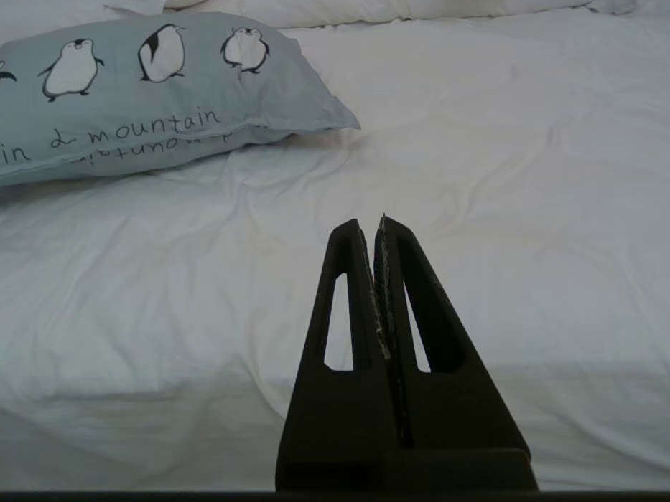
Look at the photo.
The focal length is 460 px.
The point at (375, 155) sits 26.1 inches from the camera.
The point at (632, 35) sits 38.1 inches from the camera.
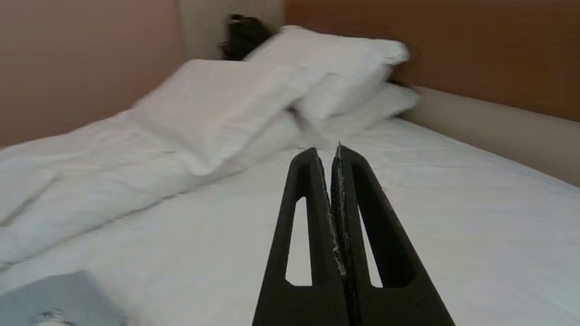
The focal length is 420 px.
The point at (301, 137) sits 55.4 inches from the camera.
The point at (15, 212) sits 43.8 inches from the camera.
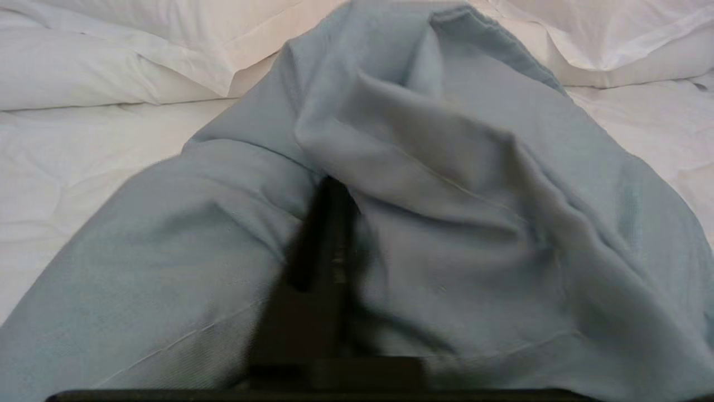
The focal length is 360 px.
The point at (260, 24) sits 22.9 inches from the camera.
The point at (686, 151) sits 24.2 inches from the camera.
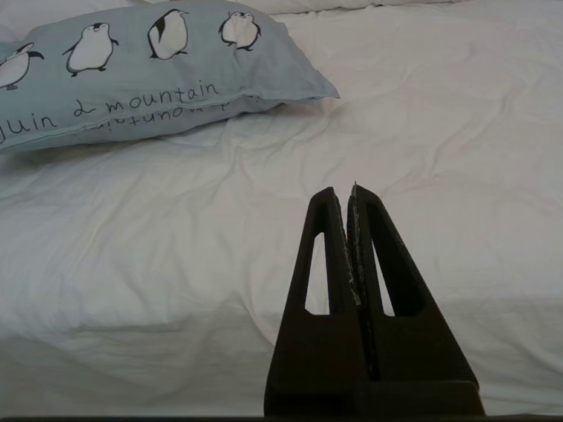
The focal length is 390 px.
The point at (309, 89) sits 24.0 inches from the camera.
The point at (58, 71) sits 22.9 inches from the camera.
